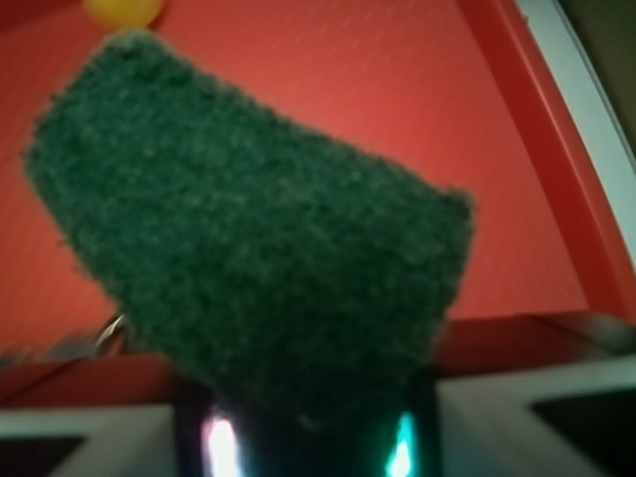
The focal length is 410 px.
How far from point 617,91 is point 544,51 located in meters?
0.04

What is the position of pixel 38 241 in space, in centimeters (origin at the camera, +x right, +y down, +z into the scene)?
(-12.6, 0.1, 17.7)

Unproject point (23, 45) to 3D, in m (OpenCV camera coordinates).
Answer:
(-0.144, -0.094, 0.185)

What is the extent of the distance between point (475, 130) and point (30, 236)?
214 mm

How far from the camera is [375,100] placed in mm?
198

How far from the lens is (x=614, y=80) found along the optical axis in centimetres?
20.6

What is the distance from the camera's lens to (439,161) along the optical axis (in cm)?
19.7

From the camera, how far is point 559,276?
0.638 ft

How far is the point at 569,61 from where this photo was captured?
21.2 cm

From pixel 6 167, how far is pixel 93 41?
7.2 cm

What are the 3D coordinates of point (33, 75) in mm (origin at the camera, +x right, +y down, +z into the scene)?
(-136, -78, 185)

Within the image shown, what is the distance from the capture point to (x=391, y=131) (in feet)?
0.65

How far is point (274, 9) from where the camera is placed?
198mm

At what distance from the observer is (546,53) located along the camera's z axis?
21.1 centimetres

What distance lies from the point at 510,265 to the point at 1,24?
27.4 centimetres

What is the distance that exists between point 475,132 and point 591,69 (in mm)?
81

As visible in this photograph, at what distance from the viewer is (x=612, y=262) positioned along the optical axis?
18.4 centimetres

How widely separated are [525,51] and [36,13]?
0.780 ft
